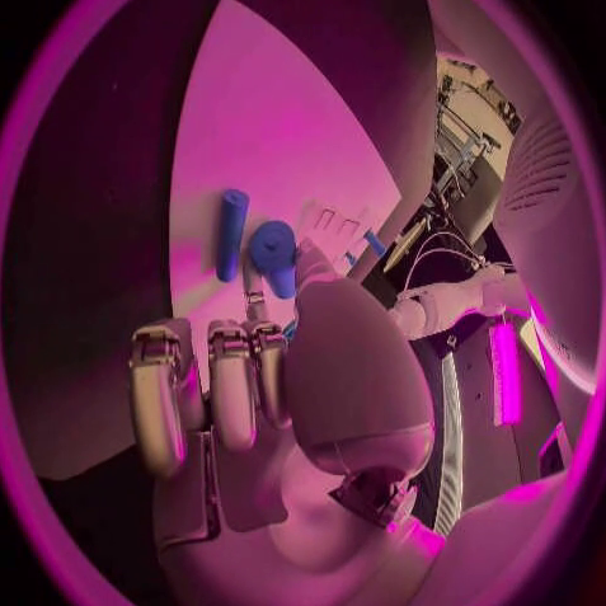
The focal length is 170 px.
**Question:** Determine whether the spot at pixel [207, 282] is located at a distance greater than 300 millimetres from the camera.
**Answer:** no

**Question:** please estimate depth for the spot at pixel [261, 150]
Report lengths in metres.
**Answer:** About 0.078 metres.

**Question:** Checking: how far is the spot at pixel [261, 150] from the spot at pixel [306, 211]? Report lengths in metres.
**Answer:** Roughly 0.071 metres in a straight line.

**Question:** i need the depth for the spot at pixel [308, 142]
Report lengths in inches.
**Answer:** Estimated at 3.7 inches.

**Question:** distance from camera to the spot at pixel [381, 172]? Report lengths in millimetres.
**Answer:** It's roughly 181 millimetres from the lens.

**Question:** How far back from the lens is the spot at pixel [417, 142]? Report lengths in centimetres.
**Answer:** It's about 18.9 centimetres away.

